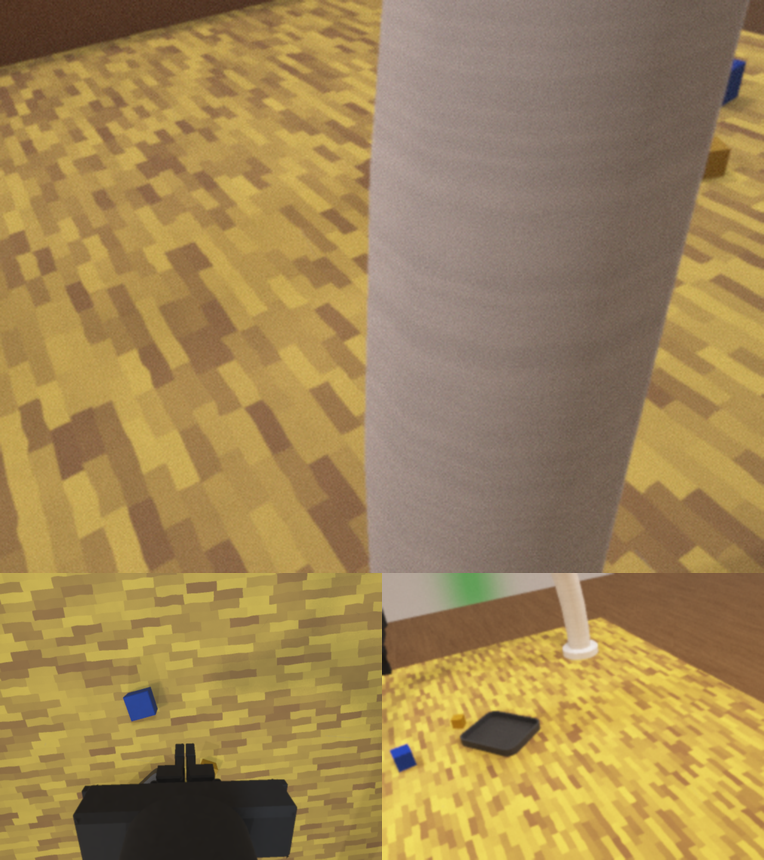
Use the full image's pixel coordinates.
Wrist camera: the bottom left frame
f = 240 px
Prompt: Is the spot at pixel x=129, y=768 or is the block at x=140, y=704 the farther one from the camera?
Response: From the camera's viewpoint, the farther of the spot at pixel x=129, y=768 and the block at x=140, y=704 is the spot at pixel x=129, y=768.

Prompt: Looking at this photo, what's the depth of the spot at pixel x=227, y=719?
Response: The z-distance from the camera to the spot at pixel x=227, y=719 is 33.0cm.

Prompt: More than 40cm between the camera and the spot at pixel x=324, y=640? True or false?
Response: False

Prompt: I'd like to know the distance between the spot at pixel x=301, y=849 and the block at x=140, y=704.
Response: The distance separating the spot at pixel x=301, y=849 and the block at x=140, y=704 is roughly 35.5cm.

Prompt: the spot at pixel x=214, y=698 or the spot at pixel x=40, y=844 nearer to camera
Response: For the spot at pixel x=214, y=698 versus the spot at pixel x=40, y=844, closer to the camera is the spot at pixel x=214, y=698.

